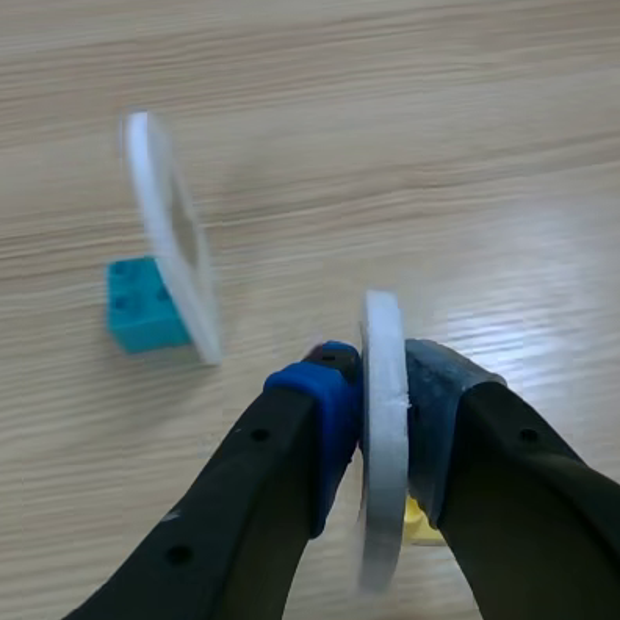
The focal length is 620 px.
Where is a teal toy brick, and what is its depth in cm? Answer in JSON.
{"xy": [143, 318], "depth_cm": 23.0}
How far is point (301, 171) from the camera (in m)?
0.300
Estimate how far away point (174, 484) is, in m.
0.227
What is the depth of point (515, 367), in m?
0.246
